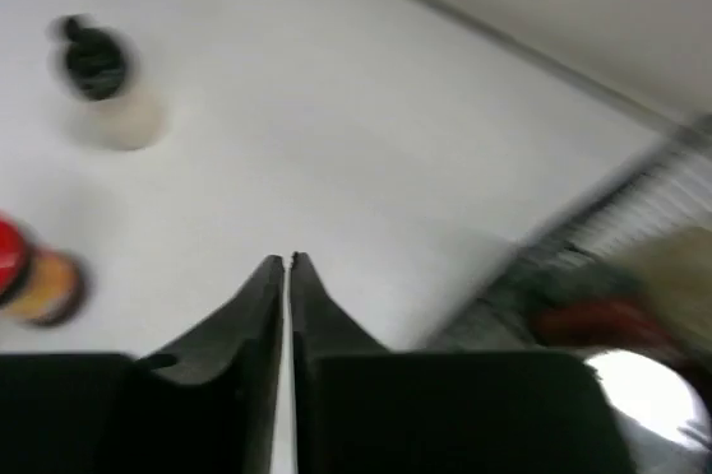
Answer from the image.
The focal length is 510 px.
Prompt: Would a 0.063m slot accommodate the black cap at pixel (95, 63) widthwise?
Response: yes

Prompt: What's your best estimate of how long the black cap at pixel (95, 63) is? Use m. Tell me briefly.
Response: Measured end to end, the black cap at pixel (95, 63) is approximately 0.065m.

Prompt: The black cap at pixel (95, 63) is how far from the camera? Use m. Tell me briefly.
Response: In this image, the depth of the black cap at pixel (95, 63) is roughly 0.386m.

